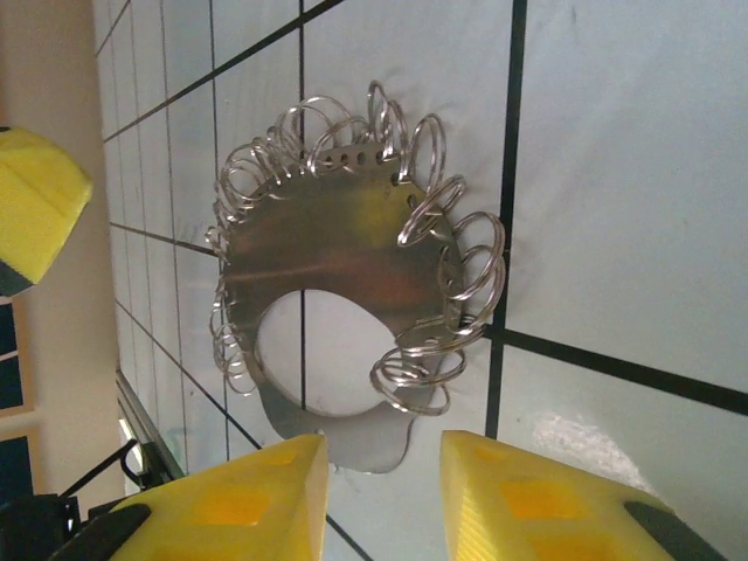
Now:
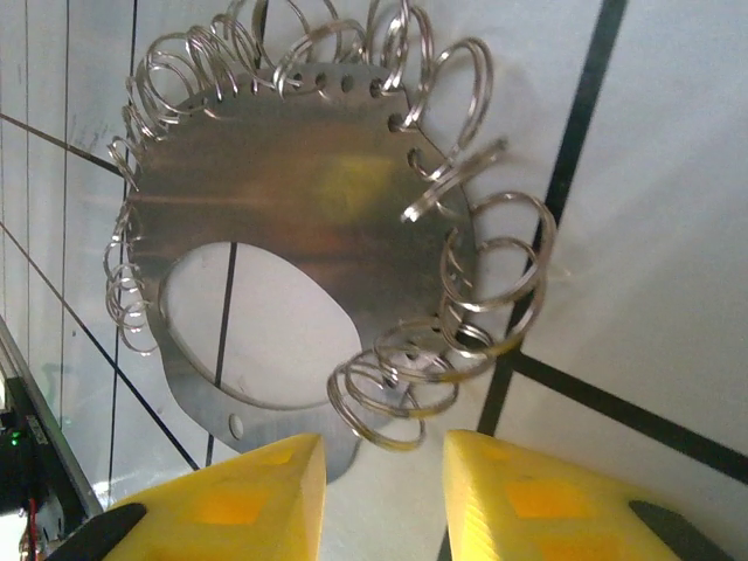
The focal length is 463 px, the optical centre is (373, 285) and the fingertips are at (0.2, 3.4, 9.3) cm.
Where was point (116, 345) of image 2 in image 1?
[224, 393]
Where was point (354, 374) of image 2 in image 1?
[389, 368]
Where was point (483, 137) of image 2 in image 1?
[445, 178]
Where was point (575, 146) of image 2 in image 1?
[511, 171]
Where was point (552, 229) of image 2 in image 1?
[500, 232]
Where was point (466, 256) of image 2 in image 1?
[456, 265]
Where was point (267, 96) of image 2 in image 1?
[310, 176]
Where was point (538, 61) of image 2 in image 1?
[478, 120]
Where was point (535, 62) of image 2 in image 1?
[477, 121]
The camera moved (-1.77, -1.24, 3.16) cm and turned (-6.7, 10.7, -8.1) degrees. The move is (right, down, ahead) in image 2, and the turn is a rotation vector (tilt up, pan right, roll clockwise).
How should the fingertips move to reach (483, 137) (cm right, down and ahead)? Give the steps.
Match in image 1: (445, 178)
Lens distortion: small
With the camera's turn undone = (445, 178) rotated by (6.7, -10.7, 8.1) degrees = (378, 127)
Parallax in x = 378 − 483 = -105 px
Pixels from centre = 378 − 373 = 5 px
Depth = (focal length × move right − pixels from centre × move ahead) ÷ parallax = (463 × (-1.77) − 5 × 3.16) ÷ (-105) = (-819.51 − 15.8) ÷ (-105) = -835.31 ÷ (-105) = 8.0 cm
Right of the camera = (x − centre x) × depth ÷ focal length = (483 − 373) × 8.0 ÷ 463 = 1.9 cm
Down from the camera = (y − centre y) × depth ÷ focal length = (137 − 285) × 8.0 ÷ 463 = -2.6 cm
Offset = (right, down, depth) − fingertips = (1.9, -2.6, 8.0) − (0.2, 3.4, 9.3) = (1.7, -6.0, -1.3) cm
Between the fingers? no
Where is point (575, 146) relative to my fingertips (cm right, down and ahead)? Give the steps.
Match in image 1: (511, 171)
Lens distortion: small
With the camera's turn undone = (511, 171) rotated by (6.7, -10.7, 8.1) degrees = (442, 132)
Parallax in x = 442 − 575 = -133 px
Pixels from centre = 442 − 373 = 69 px
Depth = (focal length × move right − pixels from centre × move ahead) ÷ parallax = (463 × (-1.77) − 69 × 3.16) ÷ (-133) = (-819.51 − 218.04) ÷ (-133) = -1037.55 ÷ (-133) = 7.8 cm
Right of the camera = (x − centre x) × depth ÷ focal length = (575 − 373) × 7.8 ÷ 463 = 3.4 cm
Down from the camera = (y − centre y) × depth ÷ focal length = (146 − 285) × 7.8 ÷ 463 = -2.3 cm
Offset = (right, down, depth) − fingertips = (3.4, -2.3, 7.8) − (0.2, 3.4, 9.3) = (3.2, -5.7, -1.5) cm
Between the fingers? no
